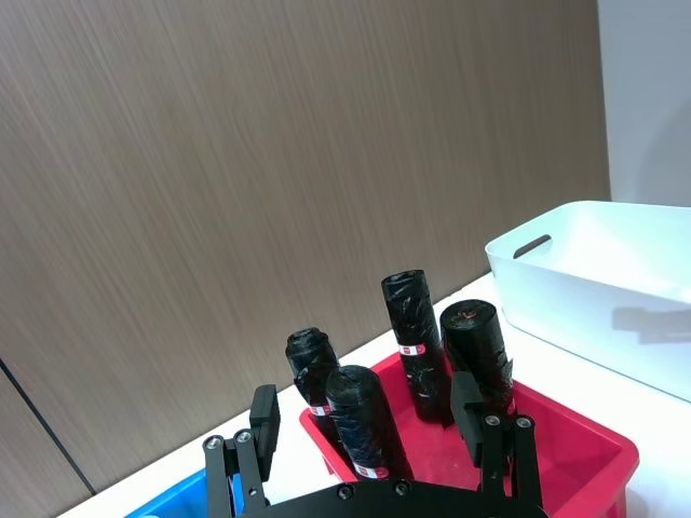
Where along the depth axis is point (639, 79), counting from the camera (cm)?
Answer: 73.2 centimetres
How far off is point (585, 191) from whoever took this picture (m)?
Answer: 0.825 metres
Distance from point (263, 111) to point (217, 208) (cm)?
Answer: 13.3 centimetres
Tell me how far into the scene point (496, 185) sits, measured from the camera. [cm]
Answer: 71.7 centimetres
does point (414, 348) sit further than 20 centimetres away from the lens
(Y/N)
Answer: Y
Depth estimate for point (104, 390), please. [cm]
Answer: 49.8 centimetres
